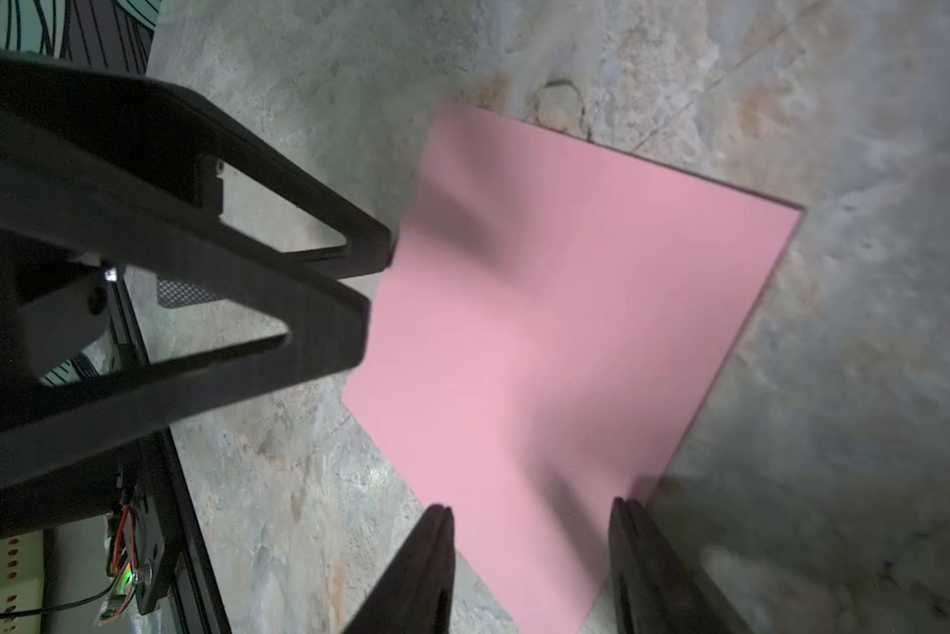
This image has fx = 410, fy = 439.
[INFO] end effector centering move for the pink paper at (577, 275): 1.2 centimeters right, 4.8 centimeters up.
[INFO] the pink paper camera range: 10.4 centimeters.
